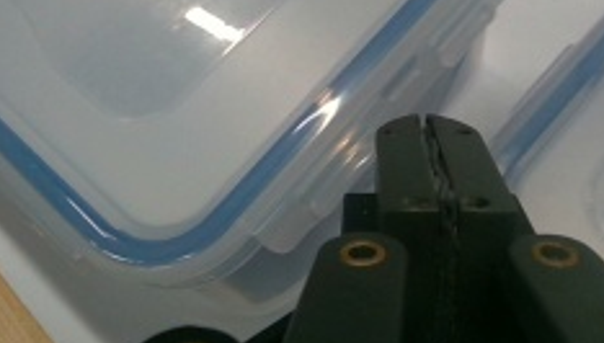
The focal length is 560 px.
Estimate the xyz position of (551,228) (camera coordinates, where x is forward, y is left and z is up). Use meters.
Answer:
(0.105, -0.048, -0.011)

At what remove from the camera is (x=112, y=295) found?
176 millimetres

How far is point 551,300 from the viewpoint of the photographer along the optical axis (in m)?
0.060

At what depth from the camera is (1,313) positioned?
7.18 inches

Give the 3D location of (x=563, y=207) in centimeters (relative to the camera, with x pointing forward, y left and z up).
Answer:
(10.5, -5.2, -0.7)

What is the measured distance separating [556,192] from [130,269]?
8.5 centimetres

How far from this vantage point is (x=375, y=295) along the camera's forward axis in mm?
64

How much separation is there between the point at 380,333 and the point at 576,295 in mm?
23

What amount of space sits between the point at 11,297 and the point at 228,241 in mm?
101

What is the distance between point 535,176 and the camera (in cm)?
10.9

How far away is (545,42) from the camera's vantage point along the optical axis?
17.9 cm

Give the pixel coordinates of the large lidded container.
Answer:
(151, 32)

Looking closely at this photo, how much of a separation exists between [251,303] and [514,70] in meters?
0.110

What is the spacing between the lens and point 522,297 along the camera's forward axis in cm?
6.4

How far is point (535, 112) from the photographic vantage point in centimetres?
11.4
